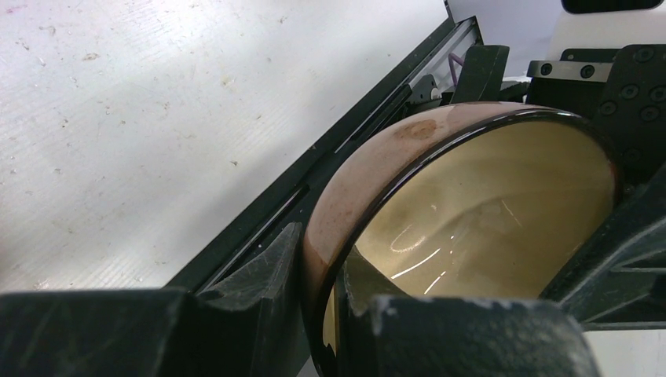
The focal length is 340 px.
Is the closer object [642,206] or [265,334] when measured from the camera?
[265,334]

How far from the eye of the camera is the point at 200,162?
278mm

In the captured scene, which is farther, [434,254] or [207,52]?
[207,52]

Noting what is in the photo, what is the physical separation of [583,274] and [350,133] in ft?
1.036

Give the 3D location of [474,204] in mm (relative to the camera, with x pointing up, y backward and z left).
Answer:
(-6, -167, -71)

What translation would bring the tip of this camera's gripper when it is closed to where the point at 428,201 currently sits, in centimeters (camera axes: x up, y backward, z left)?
(1.3, -1.9, -5.3)

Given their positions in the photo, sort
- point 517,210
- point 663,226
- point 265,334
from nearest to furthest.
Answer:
1. point 265,334
2. point 663,226
3. point 517,210

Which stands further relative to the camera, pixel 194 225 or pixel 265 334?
pixel 194 225

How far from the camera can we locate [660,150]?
139 mm

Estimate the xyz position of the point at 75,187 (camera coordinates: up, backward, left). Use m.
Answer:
(0.004, -0.221, 0.168)

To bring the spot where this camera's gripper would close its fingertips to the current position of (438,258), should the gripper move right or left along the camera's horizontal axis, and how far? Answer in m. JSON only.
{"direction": "right", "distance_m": 0.061}

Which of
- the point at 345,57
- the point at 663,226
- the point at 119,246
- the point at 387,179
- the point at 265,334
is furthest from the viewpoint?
the point at 345,57

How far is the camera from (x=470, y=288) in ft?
0.573

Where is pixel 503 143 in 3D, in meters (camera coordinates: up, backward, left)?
(0.020, -0.135, -0.069)

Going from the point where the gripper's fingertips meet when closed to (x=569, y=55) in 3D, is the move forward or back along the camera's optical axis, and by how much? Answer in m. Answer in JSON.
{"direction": "forward", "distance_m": 0.027}

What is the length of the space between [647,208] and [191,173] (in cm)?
27.2

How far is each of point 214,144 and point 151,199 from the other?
0.218ft

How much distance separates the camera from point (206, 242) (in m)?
0.283

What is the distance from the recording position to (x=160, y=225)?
0.845 feet

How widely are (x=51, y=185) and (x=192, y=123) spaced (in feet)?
0.336

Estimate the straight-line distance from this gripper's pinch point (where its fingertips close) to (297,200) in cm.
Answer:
20.5

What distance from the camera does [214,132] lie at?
286 millimetres

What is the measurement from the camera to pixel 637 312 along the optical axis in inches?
4.90

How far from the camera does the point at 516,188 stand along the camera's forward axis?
153 millimetres

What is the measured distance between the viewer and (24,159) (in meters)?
0.204

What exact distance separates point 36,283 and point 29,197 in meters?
0.054

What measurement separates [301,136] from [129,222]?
0.578 feet
